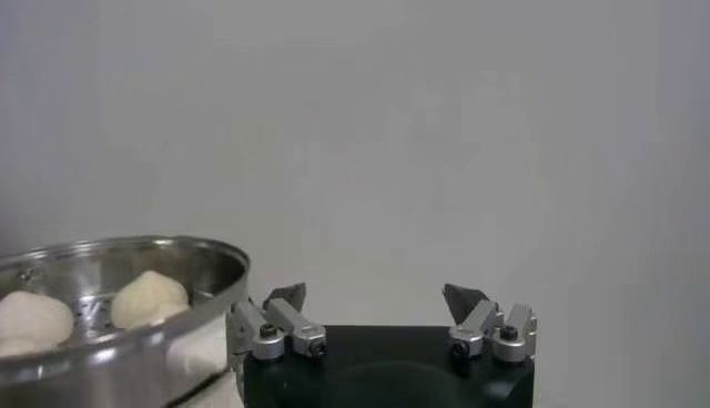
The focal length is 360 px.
1. From where the camera stands, is the point at (525, 182) or the point at (16, 165) closer? Tell me briefly.
Closer: the point at (525, 182)
2. So how far away from us is the point at (143, 141) in this picture? Answer in a sentence.
I'd say 703 mm.
3. Order the point at (94, 55) and the point at (93, 378) by distance to the camera: which is closest? Answer in a sentence.
The point at (93, 378) is closer to the camera.
